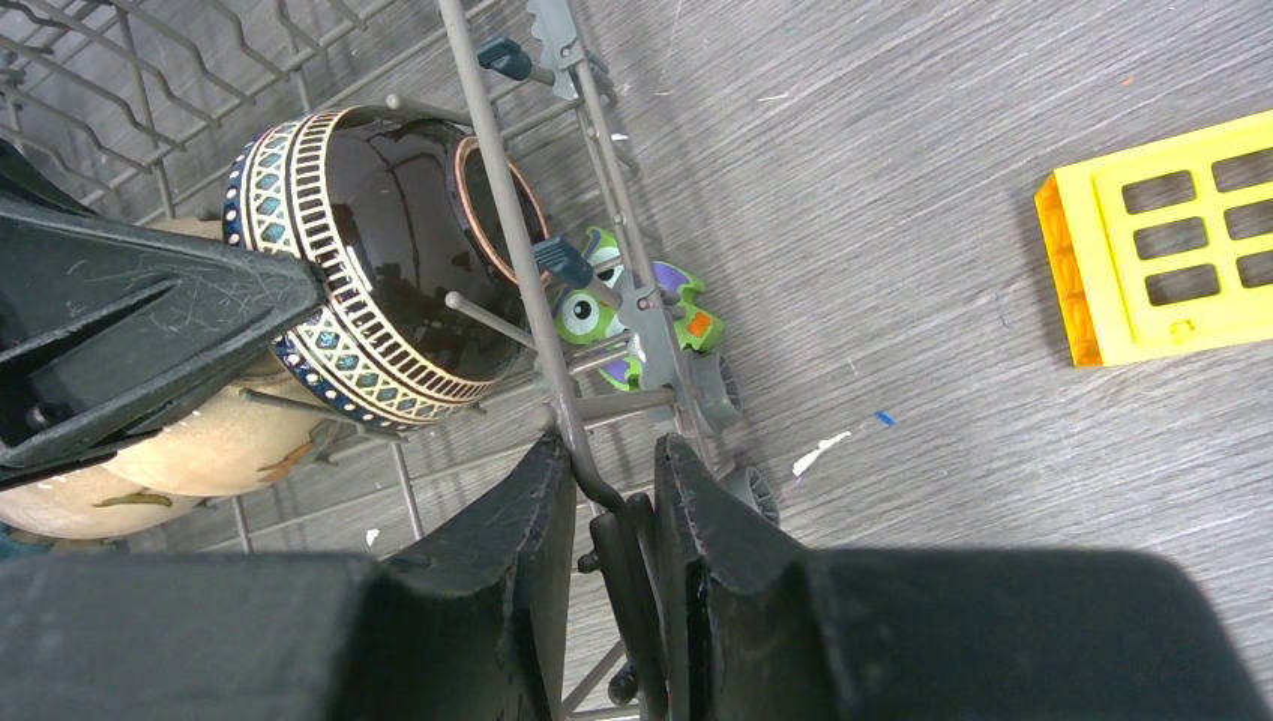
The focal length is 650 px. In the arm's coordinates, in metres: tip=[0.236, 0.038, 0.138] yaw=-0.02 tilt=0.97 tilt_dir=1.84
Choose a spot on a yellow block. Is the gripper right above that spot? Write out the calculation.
Yellow block: at (1134, 323)
Spot straight below the gripper: (735, 424)
Offset right in the image: about 0.127 m
Offset up in the image: about 0.033 m
Image right, in the arm's axes = (cos(yaw), sin(yaw)) = (cos(-0.02), sin(-0.02)) = (1.000, -0.020)
Image up, in the arm's axes = (-sin(yaw), cos(yaw)) = (0.020, 1.000)
Move = offset right * image right + offset up * image up = 0.127 * (1.000, -0.020) + 0.033 * (0.020, 1.000) = (0.128, 0.030) m
Goal = tip + move = (0.236, 0.038) + (0.128, 0.030) = (0.364, 0.068) m
Distance to move = sqrt(0.128^2 + 0.030^2) = 0.131 m
Lined up (within 0.02 m)? 0.131 >= 0.02, so no
